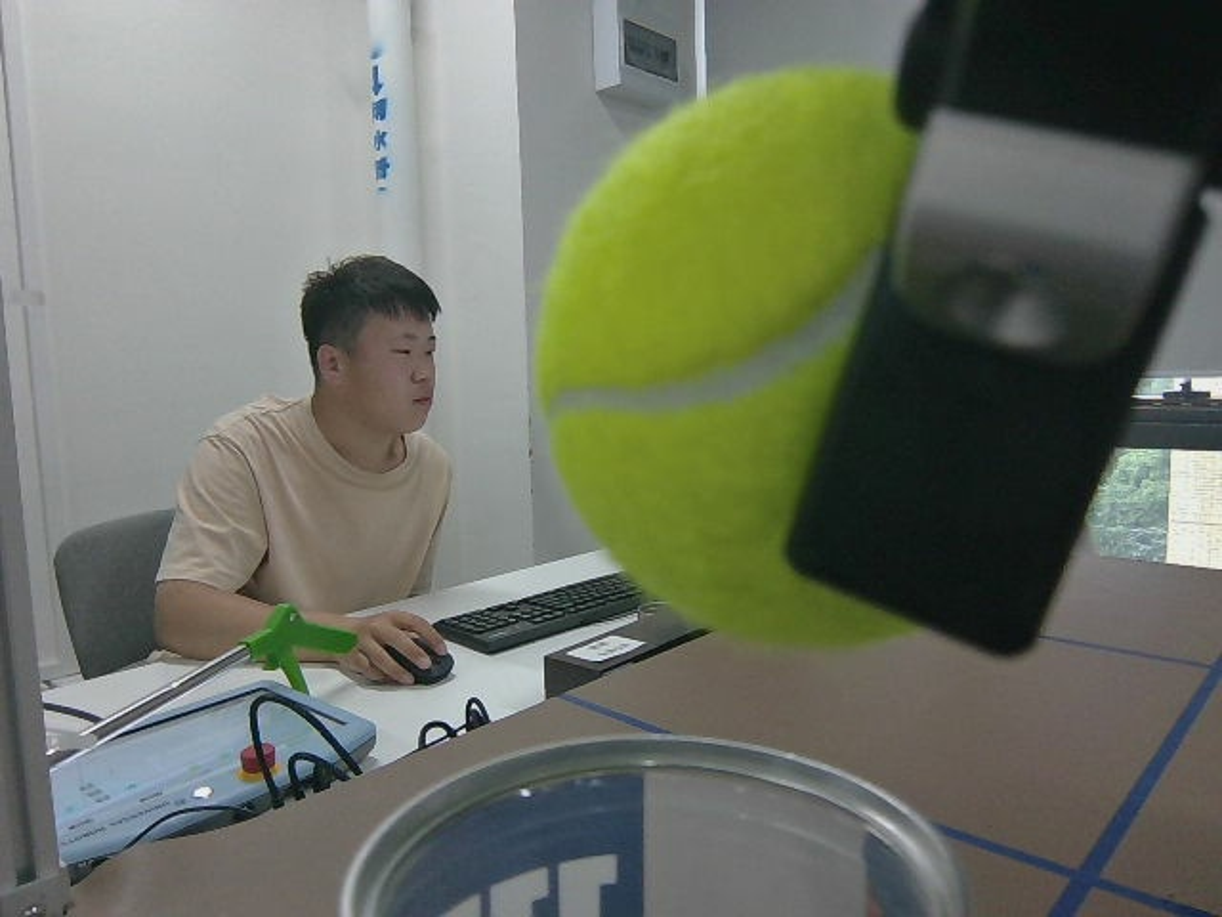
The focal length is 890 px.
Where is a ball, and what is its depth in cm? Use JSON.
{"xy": [711, 276], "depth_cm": 12.6}
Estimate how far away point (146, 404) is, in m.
2.27
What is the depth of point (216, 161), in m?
2.35
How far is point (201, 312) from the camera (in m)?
2.35
